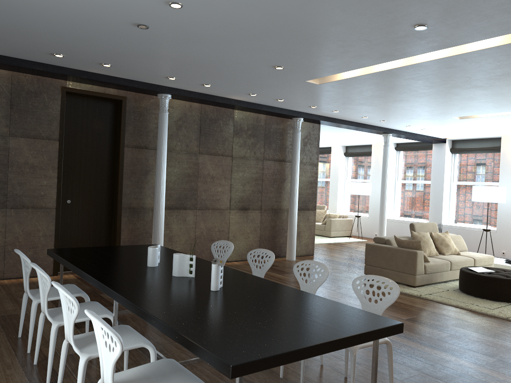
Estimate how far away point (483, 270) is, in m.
6.645
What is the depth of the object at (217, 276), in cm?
314.6
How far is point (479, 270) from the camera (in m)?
6.640
